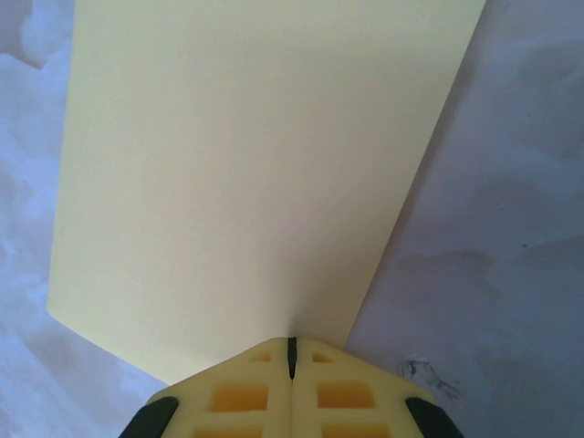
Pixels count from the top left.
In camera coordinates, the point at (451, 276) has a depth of 8 centimetres.
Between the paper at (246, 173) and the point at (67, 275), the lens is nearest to the paper at (246, 173).
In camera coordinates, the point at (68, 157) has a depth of 11 centimetres.
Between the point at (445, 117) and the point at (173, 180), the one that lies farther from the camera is the point at (173, 180).
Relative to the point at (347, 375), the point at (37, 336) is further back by 6 centimetres.
